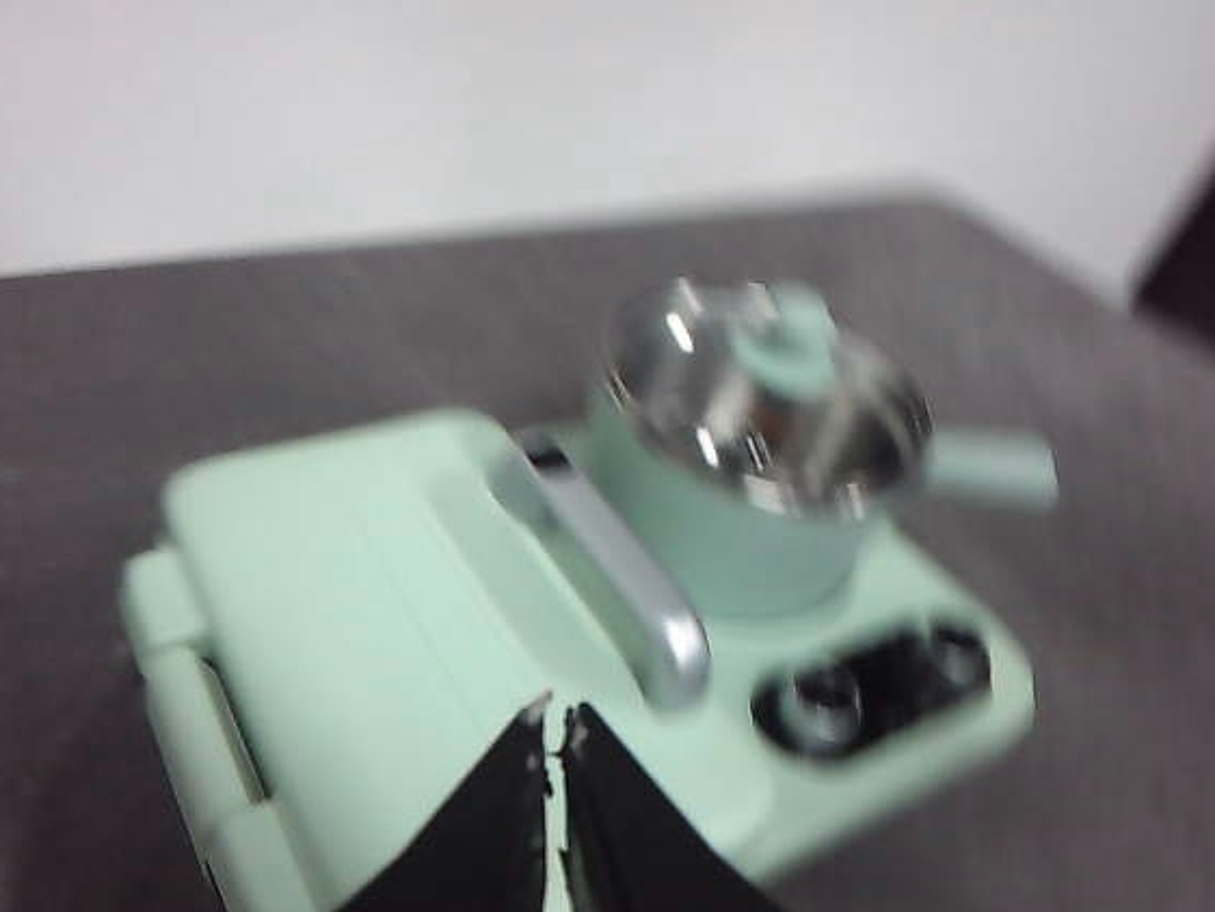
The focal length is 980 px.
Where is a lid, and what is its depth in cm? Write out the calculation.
Position in the image: (803, 394)
Endpoints: (619, 311), (918, 467)
Span in pixels = √((918 - 619)² + (467 - 311)²) = 337 px
Real span ≈ 15.8 cm
Depth = focal length · real span / span in pixels = 980 · 15.8 / 337 = 45.9 cm
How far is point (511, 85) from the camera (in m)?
0.76
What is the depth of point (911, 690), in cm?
44.7
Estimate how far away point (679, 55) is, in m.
0.82
